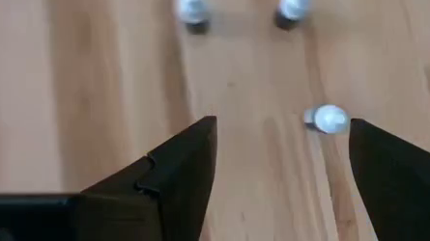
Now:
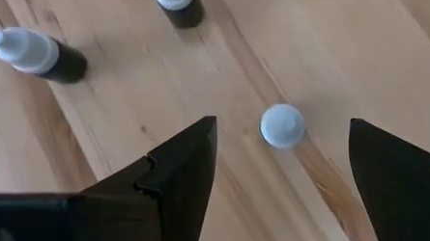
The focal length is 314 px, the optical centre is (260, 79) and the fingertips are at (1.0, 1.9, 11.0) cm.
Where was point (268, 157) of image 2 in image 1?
[303, 135]
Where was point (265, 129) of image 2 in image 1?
[320, 117]
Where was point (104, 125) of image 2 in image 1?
[206, 72]
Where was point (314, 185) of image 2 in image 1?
[326, 175]
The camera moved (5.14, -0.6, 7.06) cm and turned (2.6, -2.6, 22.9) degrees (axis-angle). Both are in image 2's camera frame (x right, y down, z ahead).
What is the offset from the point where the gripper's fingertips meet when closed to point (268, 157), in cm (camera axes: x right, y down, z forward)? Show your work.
Same point in image 1: (303, 135)
Lens distortion: small
Corrected for the turn = (303, 135) rotated by (-2.6, 2.6, -22.9) degrees = (339, 126)
Disparity in x = 339 - 268 = 71 px
Pixels from centre = 339 - 260 = 79 px
Depth = (focal length · move right - pixels from centre · move ahead) / disparity = (314 · 5.14 - 79 · 7.06) / 71 = (1613.96 - 557.74) / 71 = 1056.22 / 71 = 14.9 cm
Right of the camera = (x - centre x) · depth / focal length = (268 - 260) · 14.9 / 314 = 0.4 cm
Down from the camera = (y - centre y) · depth / focal length = (157 - 79) · 14.9 / 314 = 3.7 cm
Offset = (right, down, depth) - fingertips = (0.4, 3.7, 14.9) - (1.0, 1.9, 11.0) = (-0.6, 1.8, 3.9) cm
If I closed now, would that point be between the fingertips? no
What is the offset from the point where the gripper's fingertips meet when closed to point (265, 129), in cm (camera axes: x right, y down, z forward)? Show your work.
Same point in image 1: (320, 117)
Lens distortion: small
Corrected for the turn = (320, 117) rotated by (-2.6, 2.6, -22.9) degrees = (348, 102)
Disparity in x = 348 - 265 = 83 px
Pixels from centre = 348 - 260 = 88 px
Depth = (focal length · move right - pixels from centre · move ahead) / disparity = (314 · 5.14 - 88 · 7.06) / 83 = (1613.96 - 621.28) / 83 = 992.68 / 83 = 12.0 cm
Right of the camera = (x - centre x) · depth / focal length = (265 - 260) · 12.0 / 314 = 0.2 cm
Down from the camera = (y - centre y) · depth / focal length = (129 - 79) · 12.0 / 314 = 1.9 cm
Offset = (right, down, depth) - fingertips = (0.2, 1.9, 12.0) - (1.0, 1.9, 11.0) = (-0.8, 0.0, 1.0) cm
If I closed now, would that point be between the fingertips? maybe
